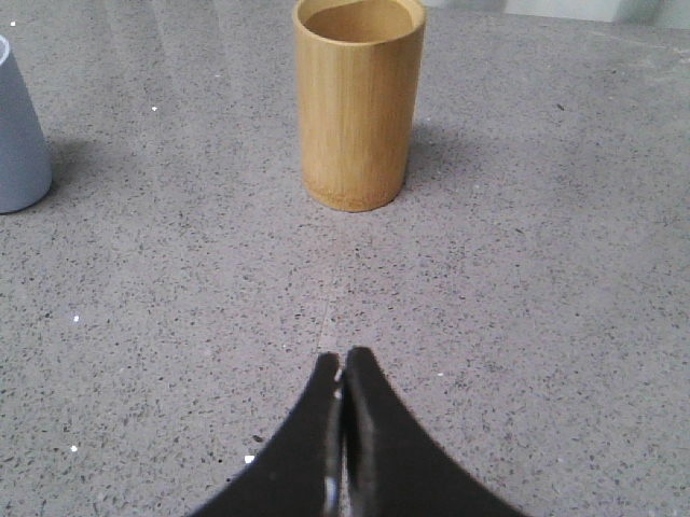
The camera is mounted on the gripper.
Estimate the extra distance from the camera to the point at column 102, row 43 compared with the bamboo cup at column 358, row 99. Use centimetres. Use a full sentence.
Along the depth axis, the point at column 102, row 43 lies beyond the bamboo cup at column 358, row 99 by 22.6 centimetres.
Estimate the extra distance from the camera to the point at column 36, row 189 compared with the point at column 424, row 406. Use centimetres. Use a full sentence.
Along the depth axis, the point at column 36, row 189 lies beyond the point at column 424, row 406 by 9.2 centimetres.
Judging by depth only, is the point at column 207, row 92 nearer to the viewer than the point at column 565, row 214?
No.
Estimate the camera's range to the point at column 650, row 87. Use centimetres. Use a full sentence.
The depth at the point at column 650, row 87 is 51.5 centimetres.
